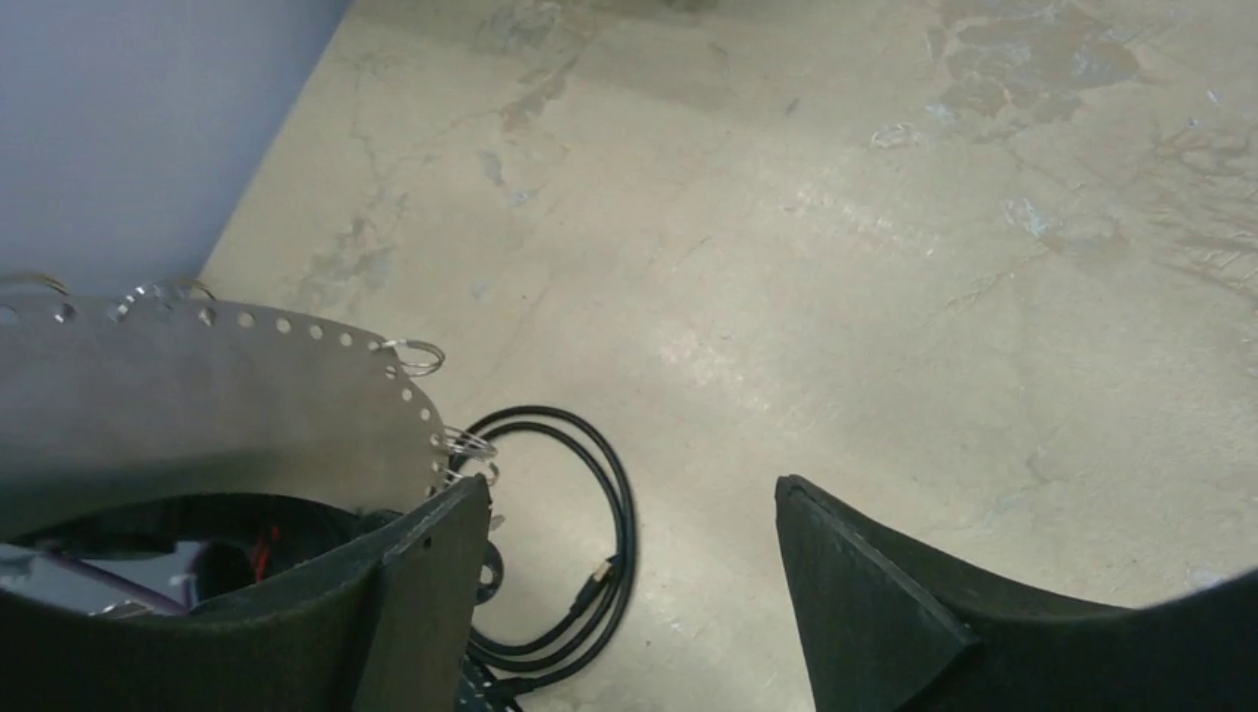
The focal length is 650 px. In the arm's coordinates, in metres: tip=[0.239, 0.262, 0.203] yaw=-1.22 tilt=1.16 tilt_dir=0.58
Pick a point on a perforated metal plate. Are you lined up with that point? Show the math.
Perforated metal plate: pixel (195, 396)
Spot straight below the gripper: (817, 518)
Error right in the image ≈ -0.092 m
Error up in the image ≈ 0.020 m
Image right, in the arm's axes = (cos(yaw), sin(yaw)) = (cos(-1.22), sin(-1.22)) = (0.344, -0.939)
Image up, in the arm's axes = (-sin(yaw), cos(yaw)) = (0.939, 0.344)
Move = error right · image right + error up · image up = -0.092 · (0.344, -0.939) + 0.020 · (0.939, 0.344) = (-0.013, 0.093) m
New position = tip + move = (0.239, 0.262) + (-0.013, 0.093) = (0.226, 0.355) m
Length of the move = √((-0.013)² + 0.093²) = 0.094 m
Lined up (within 0.02 m)? 0.094 ≥ 0.02, so no
